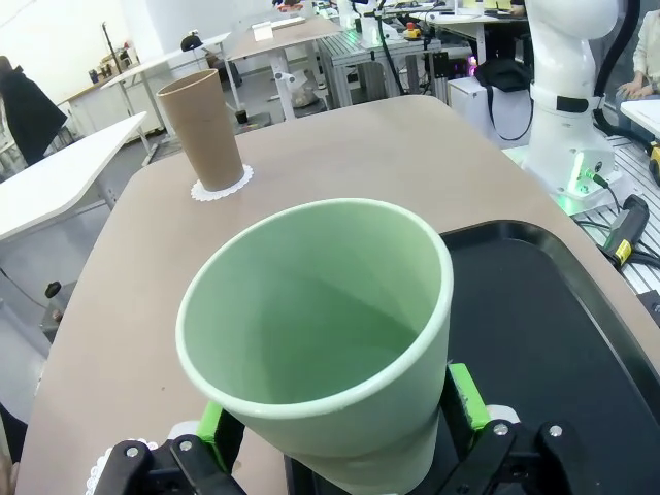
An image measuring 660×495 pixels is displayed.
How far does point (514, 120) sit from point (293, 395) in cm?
200.1

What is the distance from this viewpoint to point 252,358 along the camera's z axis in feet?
0.431

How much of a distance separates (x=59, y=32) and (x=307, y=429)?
4645mm

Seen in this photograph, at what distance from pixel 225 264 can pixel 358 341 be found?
7.0cm

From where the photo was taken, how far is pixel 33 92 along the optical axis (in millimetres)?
2571

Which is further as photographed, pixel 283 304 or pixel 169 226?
pixel 169 226

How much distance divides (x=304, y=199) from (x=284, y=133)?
0.735 feet

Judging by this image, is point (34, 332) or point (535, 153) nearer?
point (535, 153)

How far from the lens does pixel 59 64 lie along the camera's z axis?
300.0 cm

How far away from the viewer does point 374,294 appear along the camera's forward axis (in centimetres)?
14.2

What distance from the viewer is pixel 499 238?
1.083 feet

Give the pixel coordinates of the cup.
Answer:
[321, 329]

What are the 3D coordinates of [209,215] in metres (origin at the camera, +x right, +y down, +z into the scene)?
(-0.152, -0.046, 0.467)

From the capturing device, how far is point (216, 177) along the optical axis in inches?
19.52

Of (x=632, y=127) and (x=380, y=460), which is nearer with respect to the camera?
(x=380, y=460)

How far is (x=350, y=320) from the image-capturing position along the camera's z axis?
15.4cm

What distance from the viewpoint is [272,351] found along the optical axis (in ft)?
0.466

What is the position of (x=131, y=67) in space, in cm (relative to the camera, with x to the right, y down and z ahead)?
(-200.5, -187.6, 313.1)
